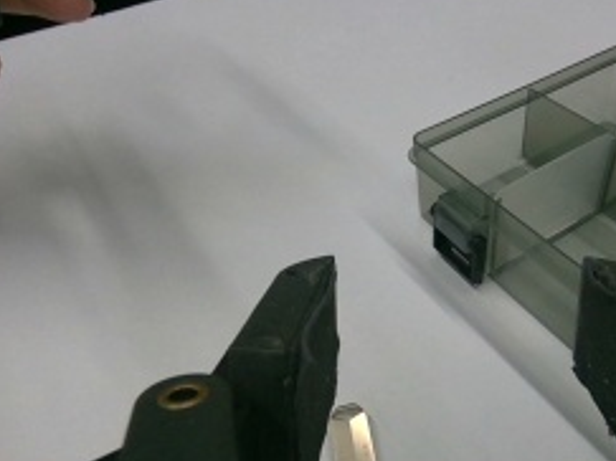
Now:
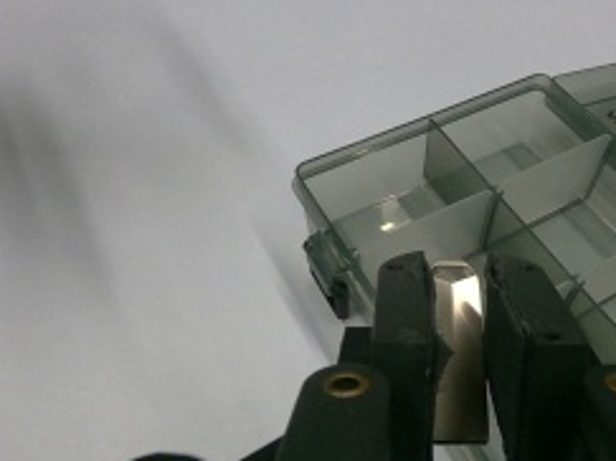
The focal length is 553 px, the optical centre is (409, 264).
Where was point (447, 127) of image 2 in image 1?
[551, 95]
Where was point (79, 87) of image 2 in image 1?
[163, 123]
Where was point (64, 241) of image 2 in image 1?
[171, 251]
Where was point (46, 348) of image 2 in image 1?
[170, 347]
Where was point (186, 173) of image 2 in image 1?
[281, 180]
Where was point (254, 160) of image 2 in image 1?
[347, 163]
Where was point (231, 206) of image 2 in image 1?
[334, 202]
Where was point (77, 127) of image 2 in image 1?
[166, 155]
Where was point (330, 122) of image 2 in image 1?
[413, 124]
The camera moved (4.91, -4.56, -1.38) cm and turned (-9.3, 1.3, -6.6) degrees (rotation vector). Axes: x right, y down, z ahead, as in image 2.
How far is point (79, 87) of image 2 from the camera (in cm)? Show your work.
Match in image 1: (163, 123)
Lens distortion: small
Without the rotation = (163, 123) rotated by (9.3, -1.3, 6.6) degrees = (157, -11)
Parallax in y = -11 - 87 = -98 px
Pixels from centre = -11 - 264 = -275 px
Depth = (focal length * move down - pixels from centre * move ahead) / parallax = (553 * (-4.56) - (-275) * (-1.38)) / (-98) = (-2521.68 - 379.5) / (-98) = -2901.18 / (-98) = 29.6 cm
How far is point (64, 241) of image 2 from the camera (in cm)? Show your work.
Match in image 1: (171, 251)
Lens distortion: small
Without the rotation = (171, 251) rotated by (9.3, -1.3, 6.6) degrees = (159, 130)
Parallax in y = 130 - 241 = -111 px
Pixels from centre = 130 - 264 = -134 px
Depth = (focal length * move down - pixels from centre * move ahead) / parallax = (553 * (-4.56) - (-134) * (-1.38)) / (-111) = (-2521.68 - 184.92) / (-111) = -2706.6 / (-111) = 24.4 cm
